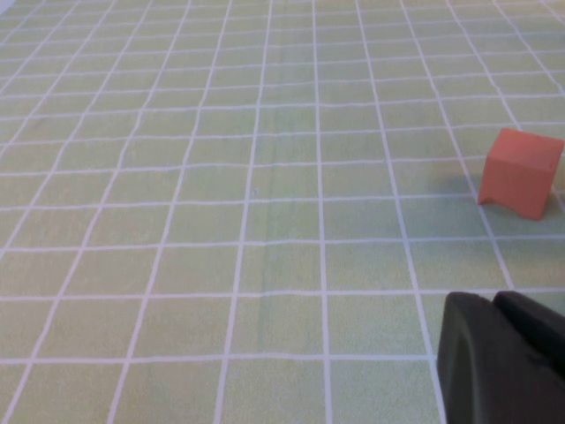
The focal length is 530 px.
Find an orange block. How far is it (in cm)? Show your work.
Position in the image: (521, 172)
Opposite edges: (508, 208), (530, 133)
Span in pixels = sqrt((530 - 508)**2 + (208 - 133)**2) = 78 px
Actual span ~ 4.7 cm
Distance = focal length * actual span / span in pixels = 530 * 4.7 / 78 = 31.9 cm
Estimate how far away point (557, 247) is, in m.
0.305
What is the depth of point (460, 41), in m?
0.518
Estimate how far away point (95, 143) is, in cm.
43.1
